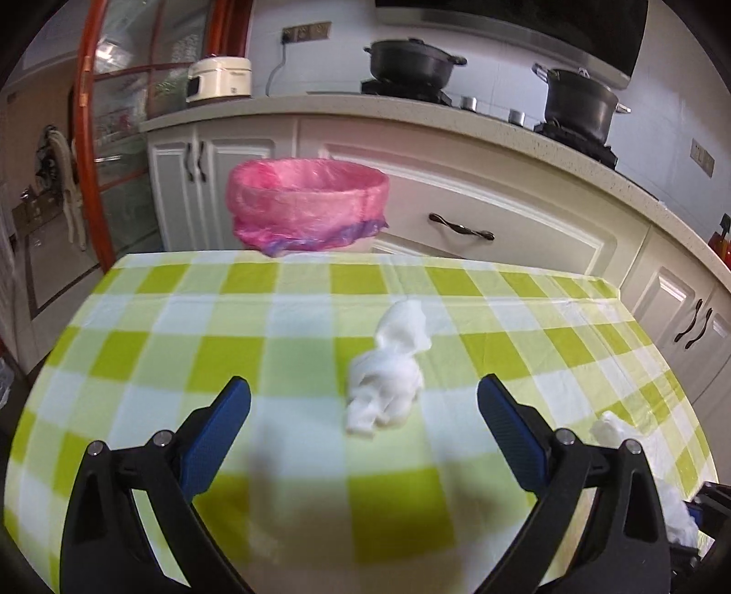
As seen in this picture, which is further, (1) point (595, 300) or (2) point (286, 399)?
(1) point (595, 300)

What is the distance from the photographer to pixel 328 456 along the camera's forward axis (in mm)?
151

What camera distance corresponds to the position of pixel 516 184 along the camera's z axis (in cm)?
40.5

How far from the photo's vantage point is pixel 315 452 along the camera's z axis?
0.499ft

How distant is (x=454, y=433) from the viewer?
170mm

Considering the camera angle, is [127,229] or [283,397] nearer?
[283,397]

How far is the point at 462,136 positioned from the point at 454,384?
0.399m

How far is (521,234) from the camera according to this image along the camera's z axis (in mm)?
448

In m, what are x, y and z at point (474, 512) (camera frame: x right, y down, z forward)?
(0.066, 0.127, 0.124)

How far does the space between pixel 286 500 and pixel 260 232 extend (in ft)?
0.974

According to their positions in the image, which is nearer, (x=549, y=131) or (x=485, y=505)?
(x=485, y=505)

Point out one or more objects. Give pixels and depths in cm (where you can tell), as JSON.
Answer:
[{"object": "table", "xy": [137, 320], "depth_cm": 20.9}, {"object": "bin", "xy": [307, 208], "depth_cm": 31.3}, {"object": "bag", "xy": [681, 517]}]

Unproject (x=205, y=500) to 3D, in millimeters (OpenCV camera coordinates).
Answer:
(-91, 115, 113)

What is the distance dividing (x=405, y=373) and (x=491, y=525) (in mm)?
114

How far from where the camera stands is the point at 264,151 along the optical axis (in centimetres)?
57.4

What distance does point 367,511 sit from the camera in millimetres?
125

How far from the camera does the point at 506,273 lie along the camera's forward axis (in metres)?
0.356

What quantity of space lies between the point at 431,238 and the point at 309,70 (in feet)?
3.278
